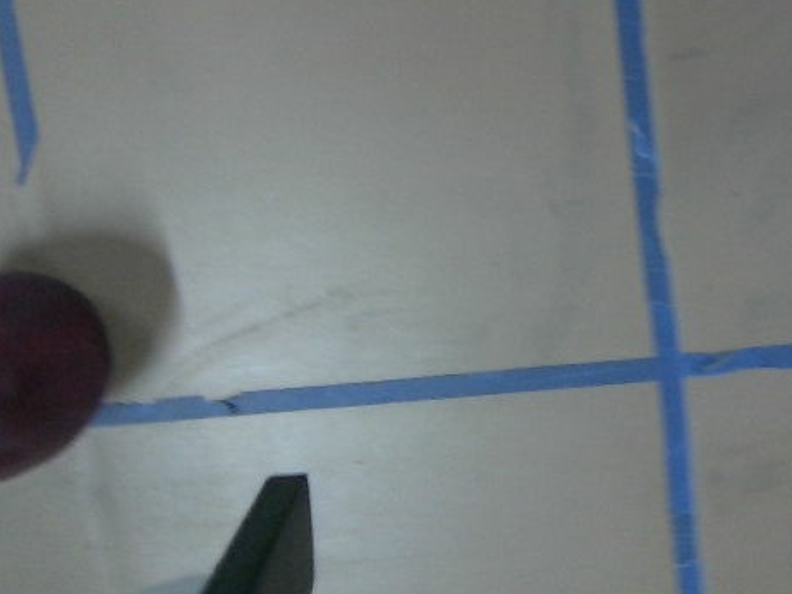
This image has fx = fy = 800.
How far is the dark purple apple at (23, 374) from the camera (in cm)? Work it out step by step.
Physical size: about 7.4 cm
Edge pixels: (23, 273), (23, 469)
Size in the image = 469 - 273 = 196 px
Depth = focal length * physical size / size in the image = 800 * 7.4 / 196 = 30.2 cm
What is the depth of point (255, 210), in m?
0.32
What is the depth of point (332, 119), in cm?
30.9
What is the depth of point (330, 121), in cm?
31.0
